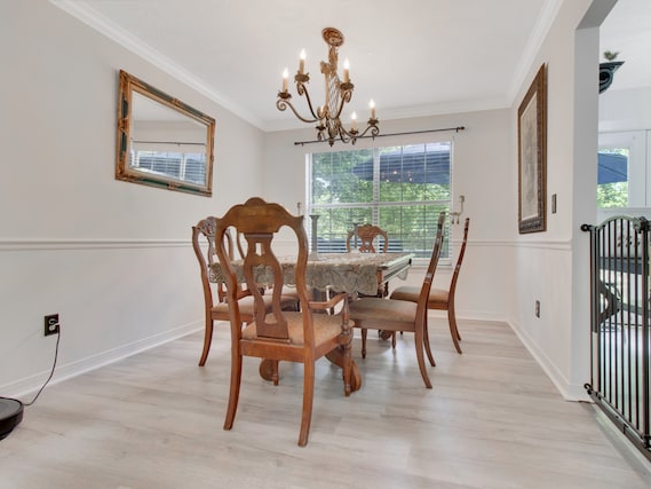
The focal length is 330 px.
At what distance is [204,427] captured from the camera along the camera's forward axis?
5.11 feet

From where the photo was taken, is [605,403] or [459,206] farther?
[459,206]

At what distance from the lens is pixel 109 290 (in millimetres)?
2440

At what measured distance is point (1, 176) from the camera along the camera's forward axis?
1852 mm

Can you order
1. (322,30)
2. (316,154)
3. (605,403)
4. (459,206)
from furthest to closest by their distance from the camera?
(316,154), (459,206), (322,30), (605,403)

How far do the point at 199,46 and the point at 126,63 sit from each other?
0.55 meters

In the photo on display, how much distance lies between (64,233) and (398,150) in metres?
3.23

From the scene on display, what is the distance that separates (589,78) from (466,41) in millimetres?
1057

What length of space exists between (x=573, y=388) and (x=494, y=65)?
2554mm

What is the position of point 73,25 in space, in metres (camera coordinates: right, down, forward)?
(-1.59, -1.39, 2.19)

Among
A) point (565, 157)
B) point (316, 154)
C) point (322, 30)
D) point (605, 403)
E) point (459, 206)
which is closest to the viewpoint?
point (605, 403)

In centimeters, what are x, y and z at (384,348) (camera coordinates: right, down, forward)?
(48, 83, 265)

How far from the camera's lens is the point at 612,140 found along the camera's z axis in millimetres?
3420

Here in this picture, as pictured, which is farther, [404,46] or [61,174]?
[404,46]

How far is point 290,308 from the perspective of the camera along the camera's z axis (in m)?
2.64

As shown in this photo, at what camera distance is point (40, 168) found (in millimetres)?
2019

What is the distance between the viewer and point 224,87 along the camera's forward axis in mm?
3363

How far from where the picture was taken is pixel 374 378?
206cm

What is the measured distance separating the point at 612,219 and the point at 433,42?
1831 millimetres

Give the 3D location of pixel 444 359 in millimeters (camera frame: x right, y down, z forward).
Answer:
(856, 820, 2355)

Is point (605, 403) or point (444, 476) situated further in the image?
point (605, 403)

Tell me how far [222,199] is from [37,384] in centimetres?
215

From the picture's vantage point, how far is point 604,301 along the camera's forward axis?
1.71m
